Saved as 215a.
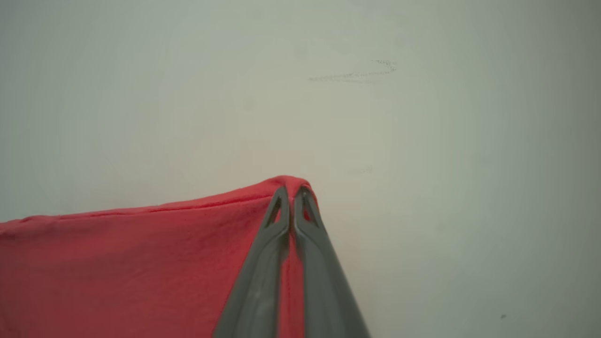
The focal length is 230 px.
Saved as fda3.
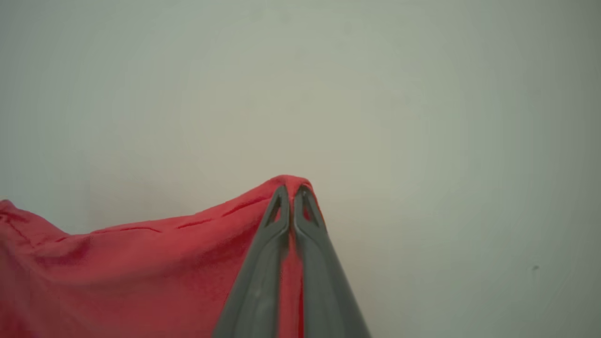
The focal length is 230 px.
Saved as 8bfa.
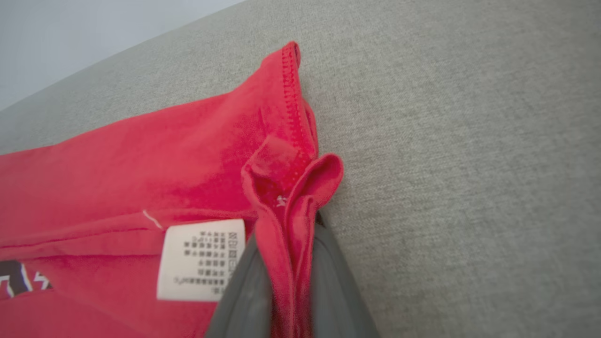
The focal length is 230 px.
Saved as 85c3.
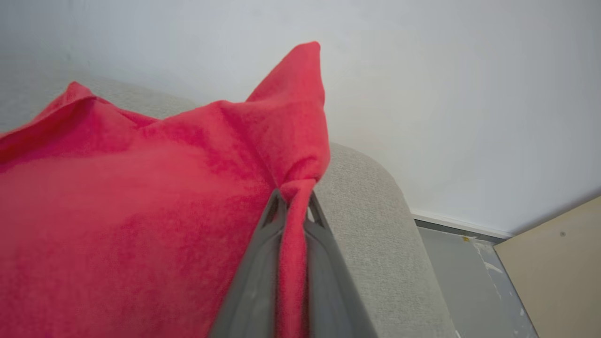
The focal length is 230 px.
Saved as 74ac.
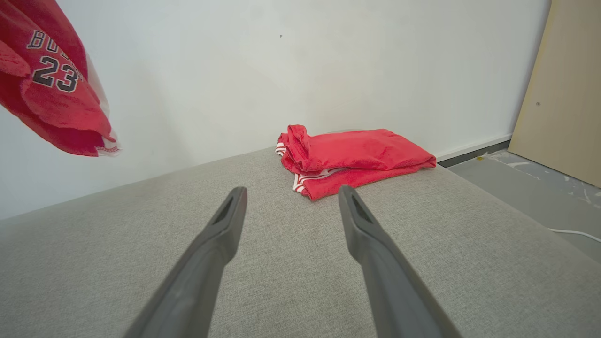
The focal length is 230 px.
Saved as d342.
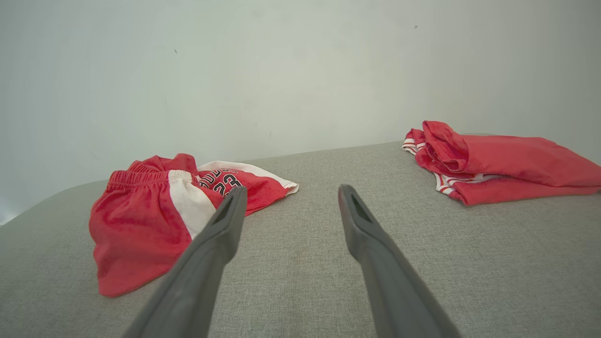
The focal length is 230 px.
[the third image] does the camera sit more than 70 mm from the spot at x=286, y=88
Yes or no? yes
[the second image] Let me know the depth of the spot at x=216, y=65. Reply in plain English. About 272 mm.
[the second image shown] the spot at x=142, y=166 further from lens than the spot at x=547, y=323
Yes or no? yes
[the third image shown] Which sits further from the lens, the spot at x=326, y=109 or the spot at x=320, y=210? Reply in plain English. That would be the spot at x=326, y=109.
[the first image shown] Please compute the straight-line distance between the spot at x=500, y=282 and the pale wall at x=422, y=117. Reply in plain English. About 209 mm.
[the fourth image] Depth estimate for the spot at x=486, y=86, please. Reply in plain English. The depth is 385 mm.
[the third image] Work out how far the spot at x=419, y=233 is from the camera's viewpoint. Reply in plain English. 84 mm or so.
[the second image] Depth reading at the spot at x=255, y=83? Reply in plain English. About 265 mm from the camera.
